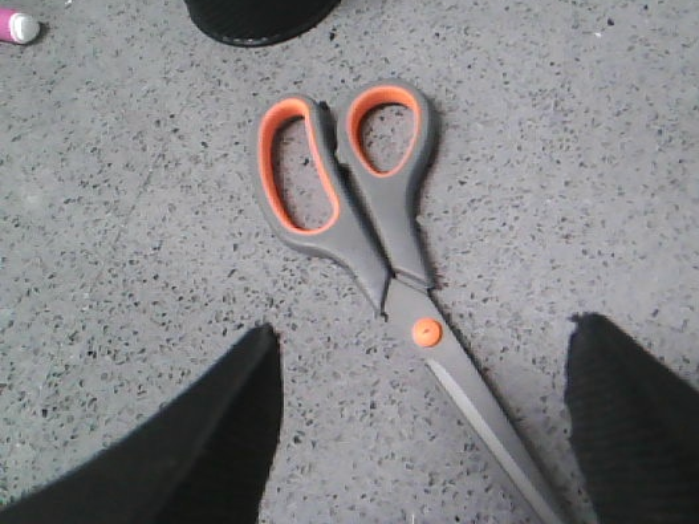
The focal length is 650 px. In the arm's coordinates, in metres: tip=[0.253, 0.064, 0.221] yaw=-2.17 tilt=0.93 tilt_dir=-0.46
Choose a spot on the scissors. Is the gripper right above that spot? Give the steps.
Scissors: at (369, 235)
Going straight down, the gripper lands at: (495, 464)
Error right in the picture ~ -0.039 m
Error up in the picture ~ 0.080 m
Picture right, in the arm's axes = (cos(yaw), sin(yaw)) = (cos(-2.17), sin(-2.17)) = (-0.564, -0.826)
Picture up, in the arm's axes = (-sin(yaw), cos(yaw)) = (0.826, -0.564)
Move = error right * picture right + error up * picture up = -0.039 * (-0.564, -0.826) + 0.080 * (0.826, -0.564) = (0.088, -0.013) m
Target = tip + move = (0.253, 0.064) + (0.088, -0.013) = (0.341, 0.051) m
Distance to move = sqrt(0.088**2 + (-0.013)**2) = 0.089 m
Lined up (within 0.02 m)? 0.089 >= 0.02, so no
